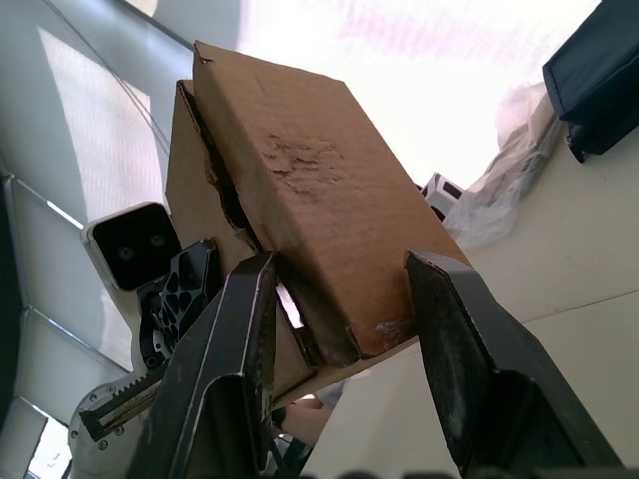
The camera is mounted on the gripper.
Distance of the surface at (370, 283) from the lens?
A. 0.098 metres B. 0.187 metres
A
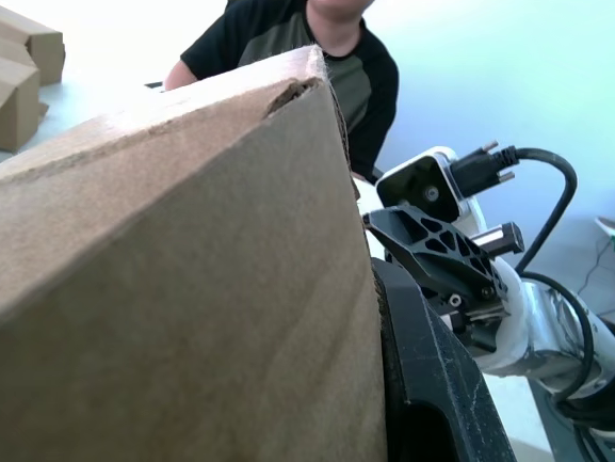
Distance of the surface at (340, 38) from the lens?
A. 1.944 metres B. 0.924 metres
B
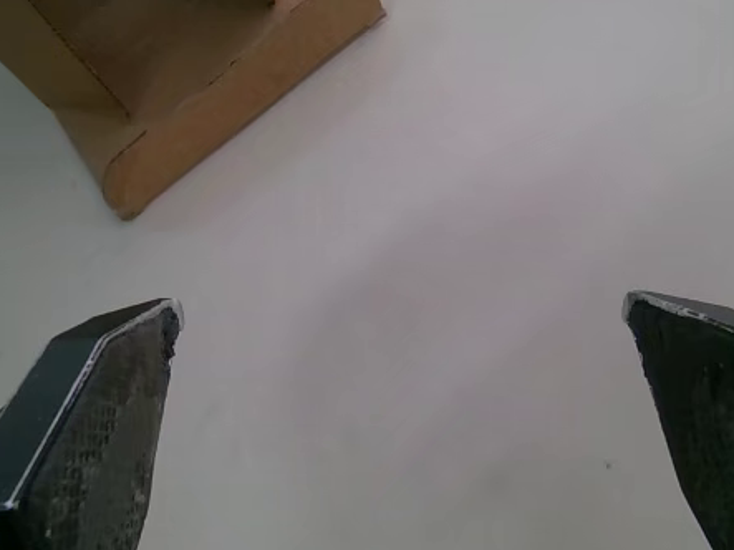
Distance of the surface at (58, 511) from the lens?
A. 0.021 metres B. 0.012 metres C. 0.062 metres D. 0.036 metres
C
